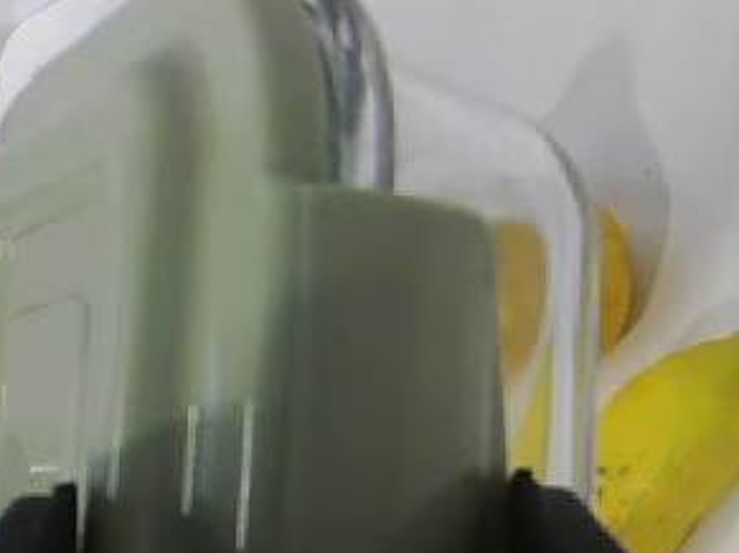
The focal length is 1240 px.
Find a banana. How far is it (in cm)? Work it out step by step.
Position in the image: (684, 427)
Endpoints: (627, 385), (737, 475)
Size in the image = sqrt((737 - 627)^2 + (475 - 385)^2) = 142 px
True size ≈ 3.4 cm
Depth = focal length * true size / size in the image = 1240 * 3.4 / 142 = 29.7 cm
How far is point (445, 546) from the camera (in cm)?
10.4
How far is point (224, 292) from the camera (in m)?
0.108
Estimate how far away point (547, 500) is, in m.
0.109
